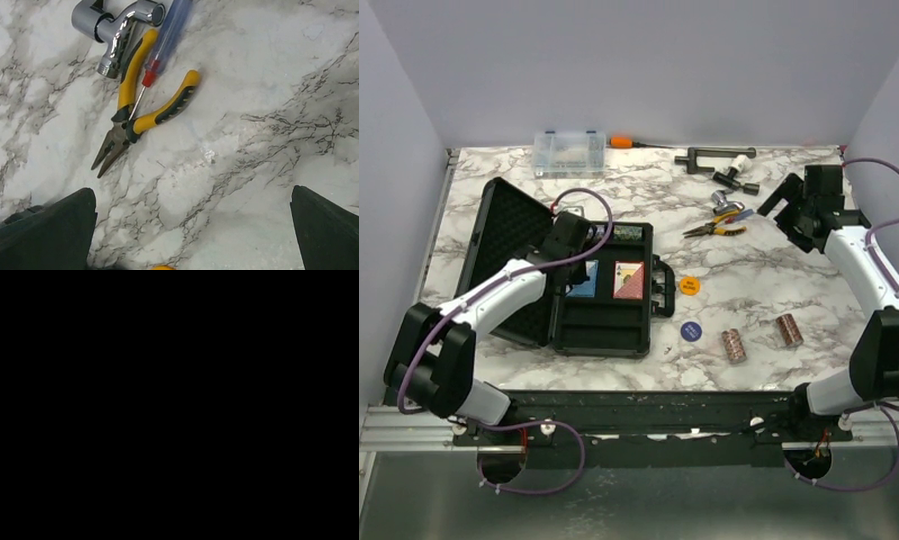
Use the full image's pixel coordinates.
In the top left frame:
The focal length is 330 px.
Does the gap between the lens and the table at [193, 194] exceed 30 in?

no

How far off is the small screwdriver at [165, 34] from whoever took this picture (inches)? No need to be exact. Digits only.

11

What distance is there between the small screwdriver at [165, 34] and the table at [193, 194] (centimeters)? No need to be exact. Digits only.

15

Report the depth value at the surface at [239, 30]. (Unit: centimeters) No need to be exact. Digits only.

27

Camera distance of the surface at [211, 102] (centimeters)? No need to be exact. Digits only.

29

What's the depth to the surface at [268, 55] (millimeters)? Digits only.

262

